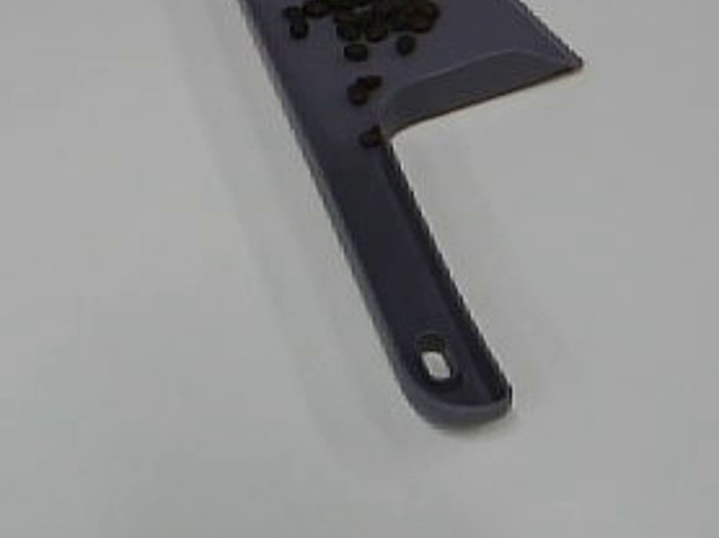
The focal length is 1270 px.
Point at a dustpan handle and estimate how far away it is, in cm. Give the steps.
Position in the image: (422, 293)
Endpoints: (371, 306), (445, 269)
Apparent size = √((445 − 371)² + (306 − 269)²) = 83 px
Actual size ≈ 2.9 cm
Depth = focal length × actual size ÷ apparent size = 1270 × 2.9 ÷ 83 = 44.4 cm
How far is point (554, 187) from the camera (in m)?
0.46
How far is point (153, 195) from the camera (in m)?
0.47
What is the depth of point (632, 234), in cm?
44.7
